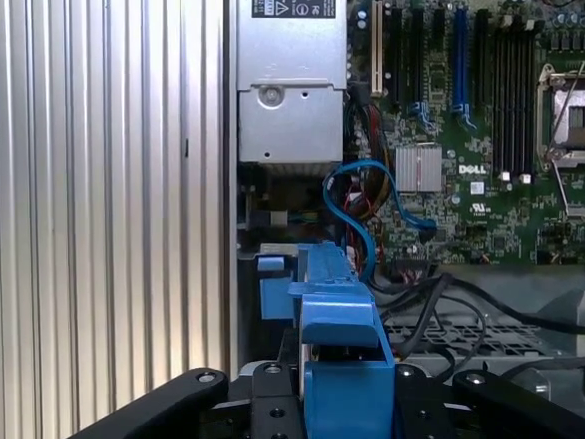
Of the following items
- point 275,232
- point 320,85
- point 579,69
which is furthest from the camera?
point 579,69

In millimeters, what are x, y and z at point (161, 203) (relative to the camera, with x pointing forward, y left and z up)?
(396, 131, 16)

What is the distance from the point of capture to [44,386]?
39.7 centimetres

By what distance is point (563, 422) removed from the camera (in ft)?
0.28

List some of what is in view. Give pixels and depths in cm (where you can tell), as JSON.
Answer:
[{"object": "thin blue cable", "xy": [391, 182]}, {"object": "carrier", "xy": [341, 378], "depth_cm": 10.1}, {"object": "blue rail", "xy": [272, 277], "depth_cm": 25.2}]

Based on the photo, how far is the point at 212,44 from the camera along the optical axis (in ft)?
1.30

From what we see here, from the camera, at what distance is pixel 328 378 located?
102 millimetres

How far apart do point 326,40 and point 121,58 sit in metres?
0.25

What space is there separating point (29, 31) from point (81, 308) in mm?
281

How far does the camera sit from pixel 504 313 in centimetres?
39.2

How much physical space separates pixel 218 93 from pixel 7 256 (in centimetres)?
26.9

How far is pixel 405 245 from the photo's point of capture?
38.5 cm

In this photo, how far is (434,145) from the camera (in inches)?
14.91

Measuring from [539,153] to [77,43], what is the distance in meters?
0.47

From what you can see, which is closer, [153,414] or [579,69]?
[153,414]

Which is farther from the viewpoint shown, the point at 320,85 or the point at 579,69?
the point at 579,69

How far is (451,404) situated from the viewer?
0.10 meters

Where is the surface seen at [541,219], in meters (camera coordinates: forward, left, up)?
(0.385, -0.245, 0.000)
